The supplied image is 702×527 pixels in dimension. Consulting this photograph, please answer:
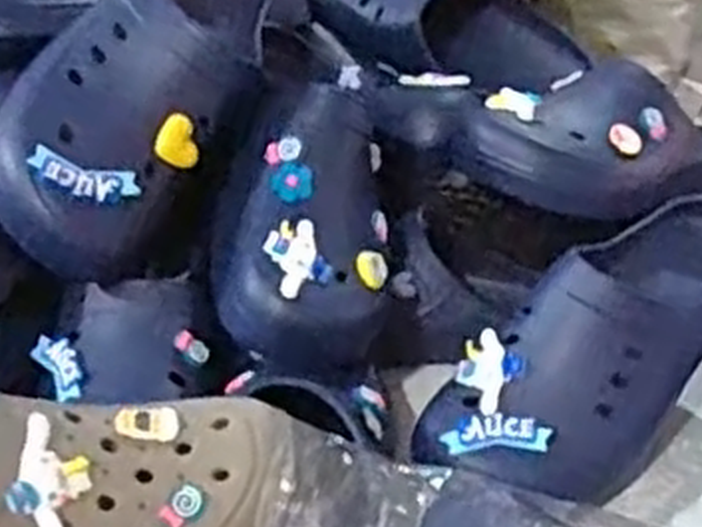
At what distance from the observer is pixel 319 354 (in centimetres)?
72.1

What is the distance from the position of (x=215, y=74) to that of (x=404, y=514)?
1.082ft

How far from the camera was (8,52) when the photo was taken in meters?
0.787

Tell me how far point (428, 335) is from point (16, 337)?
275mm

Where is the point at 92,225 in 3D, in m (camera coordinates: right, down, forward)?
(-0.156, -0.023, 0.726)

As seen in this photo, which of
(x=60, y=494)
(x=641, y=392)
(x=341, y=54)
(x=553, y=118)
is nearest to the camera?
(x=60, y=494)

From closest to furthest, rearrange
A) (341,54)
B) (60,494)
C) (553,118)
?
(60,494) < (553,118) < (341,54)

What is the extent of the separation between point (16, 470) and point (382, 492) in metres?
0.177

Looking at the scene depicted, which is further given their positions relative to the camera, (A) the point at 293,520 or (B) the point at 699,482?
(B) the point at 699,482

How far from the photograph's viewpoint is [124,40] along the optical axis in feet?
2.476

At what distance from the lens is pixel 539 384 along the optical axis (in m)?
0.714

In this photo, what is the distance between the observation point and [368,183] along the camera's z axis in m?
0.804

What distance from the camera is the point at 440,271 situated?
0.830 metres

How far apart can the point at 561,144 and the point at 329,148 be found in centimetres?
16.8

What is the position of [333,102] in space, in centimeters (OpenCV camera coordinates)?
(-1.2, -10.6, 76.9)

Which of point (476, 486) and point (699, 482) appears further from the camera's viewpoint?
point (699, 482)

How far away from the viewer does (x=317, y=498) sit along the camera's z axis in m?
0.600

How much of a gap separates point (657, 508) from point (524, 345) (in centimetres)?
13.6

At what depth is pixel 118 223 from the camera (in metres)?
0.733

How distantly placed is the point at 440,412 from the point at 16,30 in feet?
1.193

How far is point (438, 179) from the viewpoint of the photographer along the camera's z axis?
878mm

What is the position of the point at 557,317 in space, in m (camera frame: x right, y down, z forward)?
(0.130, 0.034, 0.728)
